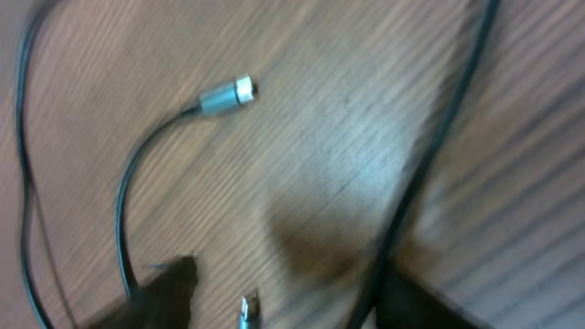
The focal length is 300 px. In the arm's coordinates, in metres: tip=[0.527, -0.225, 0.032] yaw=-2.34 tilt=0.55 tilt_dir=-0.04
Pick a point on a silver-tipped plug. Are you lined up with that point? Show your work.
Silver-tipped plug: at (232, 94)
Where the gripper would land: (321, 242)
Error right in the picture ≈ -0.044 m
Error up in the picture ≈ 0.066 m
Picture right, in the arm's axes = (cos(yaw), sin(yaw)) = (cos(-2.34), sin(-2.34)) = (-0.696, -0.718)
Picture up, in the arm's axes = (-sin(yaw), cos(yaw)) = (0.718, -0.696)
Move = error right · picture right + error up · picture up = -0.044 · (-0.696, -0.718) + 0.066 · (0.718, -0.696) = (0.078, -0.014) m
Target = tip + move = (0.527, -0.225) + (0.078, -0.014) = (0.605, -0.239) m
Length of the move = √(0.078² + (-0.014)²) = 0.079 m
Lined up (within 0.02 m)? 0.079 ≥ 0.02, so no
